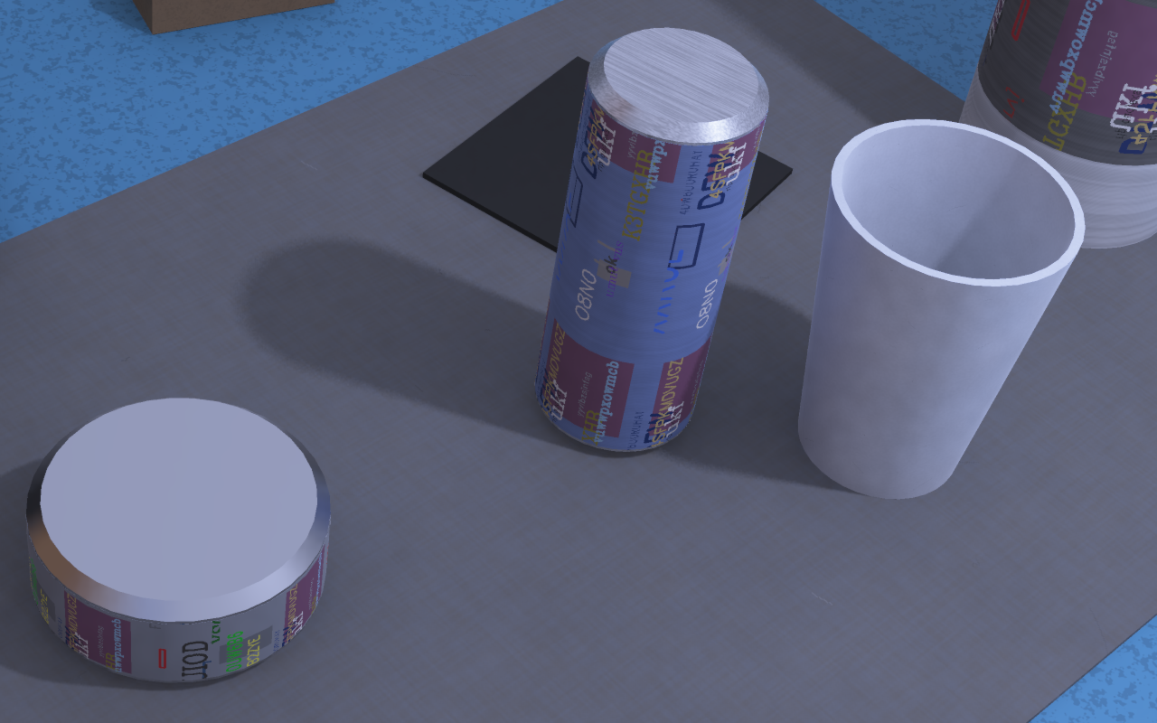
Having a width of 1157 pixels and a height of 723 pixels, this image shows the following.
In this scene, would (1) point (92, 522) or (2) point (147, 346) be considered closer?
(1) point (92, 522)

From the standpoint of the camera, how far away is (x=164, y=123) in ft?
2.553

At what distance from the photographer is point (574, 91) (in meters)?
0.819

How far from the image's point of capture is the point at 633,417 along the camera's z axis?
2.201 feet

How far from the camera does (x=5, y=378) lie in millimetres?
674

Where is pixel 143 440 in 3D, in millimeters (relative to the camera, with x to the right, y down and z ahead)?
(-126, 23, 616)

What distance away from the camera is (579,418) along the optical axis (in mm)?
676

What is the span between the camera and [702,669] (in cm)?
62.8

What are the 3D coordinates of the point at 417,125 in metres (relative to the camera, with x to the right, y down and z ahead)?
(-0.060, -0.088, 0.795)

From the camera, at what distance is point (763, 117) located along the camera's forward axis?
23.95 inches

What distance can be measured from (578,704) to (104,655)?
134mm

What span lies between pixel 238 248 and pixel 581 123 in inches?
6.55

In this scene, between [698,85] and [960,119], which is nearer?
[698,85]

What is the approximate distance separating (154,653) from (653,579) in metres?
0.155

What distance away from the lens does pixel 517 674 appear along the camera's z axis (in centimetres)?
61.7

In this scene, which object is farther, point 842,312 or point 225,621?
point 842,312

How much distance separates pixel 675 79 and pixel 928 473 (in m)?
0.161

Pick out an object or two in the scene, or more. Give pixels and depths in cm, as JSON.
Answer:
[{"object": "can", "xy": [647, 235], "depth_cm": 61.9}]
